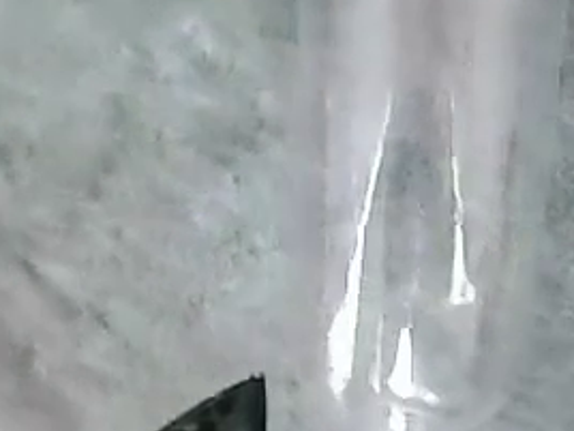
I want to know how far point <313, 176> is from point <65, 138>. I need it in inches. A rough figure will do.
2 inches.

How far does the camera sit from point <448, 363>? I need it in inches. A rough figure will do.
7 inches.

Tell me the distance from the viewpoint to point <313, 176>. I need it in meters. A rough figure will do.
0.19 meters.

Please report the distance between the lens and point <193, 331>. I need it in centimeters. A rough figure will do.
20 centimeters.

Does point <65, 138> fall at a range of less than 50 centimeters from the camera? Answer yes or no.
Yes.

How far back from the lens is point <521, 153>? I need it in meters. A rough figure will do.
0.18 meters.

